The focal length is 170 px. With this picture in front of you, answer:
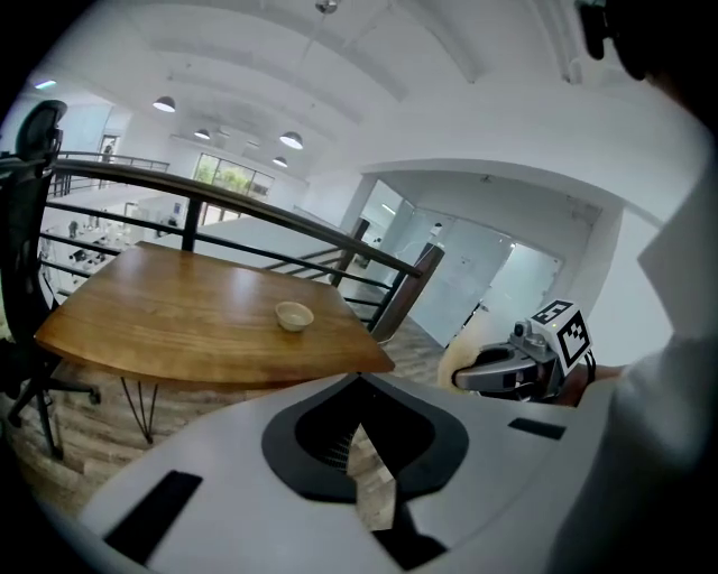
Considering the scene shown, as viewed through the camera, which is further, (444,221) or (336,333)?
(444,221)

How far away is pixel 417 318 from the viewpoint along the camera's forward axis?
350.1cm

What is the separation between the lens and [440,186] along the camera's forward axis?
10.158 ft

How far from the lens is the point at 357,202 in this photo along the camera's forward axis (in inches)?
130.42

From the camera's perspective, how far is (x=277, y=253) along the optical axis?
85.8 cm

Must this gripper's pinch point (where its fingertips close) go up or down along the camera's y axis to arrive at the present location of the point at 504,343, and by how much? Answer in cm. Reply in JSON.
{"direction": "down", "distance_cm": 3.3}

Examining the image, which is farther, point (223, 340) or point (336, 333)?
point (336, 333)

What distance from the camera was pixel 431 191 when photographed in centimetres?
335.6

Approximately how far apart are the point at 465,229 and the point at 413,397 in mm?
3799

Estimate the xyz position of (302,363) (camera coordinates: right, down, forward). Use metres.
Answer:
(-0.141, 0.195, 0.402)

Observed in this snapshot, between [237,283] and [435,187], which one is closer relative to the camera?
[237,283]

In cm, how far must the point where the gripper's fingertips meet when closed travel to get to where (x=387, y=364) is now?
50.3

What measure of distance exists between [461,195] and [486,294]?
1987 mm

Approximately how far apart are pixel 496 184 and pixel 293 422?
3457 millimetres

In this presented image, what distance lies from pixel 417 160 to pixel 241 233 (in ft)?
7.61

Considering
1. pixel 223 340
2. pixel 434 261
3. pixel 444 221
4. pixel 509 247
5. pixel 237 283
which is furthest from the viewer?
pixel 444 221

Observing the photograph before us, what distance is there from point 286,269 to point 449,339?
120.90 inches

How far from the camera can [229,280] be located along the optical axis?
1.784ft

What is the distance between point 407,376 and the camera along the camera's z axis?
5.631 feet

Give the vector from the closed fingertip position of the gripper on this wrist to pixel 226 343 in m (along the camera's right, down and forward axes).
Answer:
(-0.319, 0.079, 0.222)

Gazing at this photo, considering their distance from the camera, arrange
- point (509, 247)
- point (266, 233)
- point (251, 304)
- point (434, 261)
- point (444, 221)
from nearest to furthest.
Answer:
point (251, 304), point (434, 261), point (266, 233), point (509, 247), point (444, 221)

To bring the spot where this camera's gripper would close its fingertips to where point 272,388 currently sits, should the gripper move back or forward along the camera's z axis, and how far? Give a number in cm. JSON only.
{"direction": "forward", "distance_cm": 20.5}

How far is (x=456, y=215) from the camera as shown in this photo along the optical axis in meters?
3.05

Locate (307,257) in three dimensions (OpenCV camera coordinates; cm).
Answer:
(-71.8, -45.3, 239.2)

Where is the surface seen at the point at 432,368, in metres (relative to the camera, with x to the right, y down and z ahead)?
(1.029, 1.097, 2.071)

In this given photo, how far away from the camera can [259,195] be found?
5.28m

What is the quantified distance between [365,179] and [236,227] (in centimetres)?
261.0
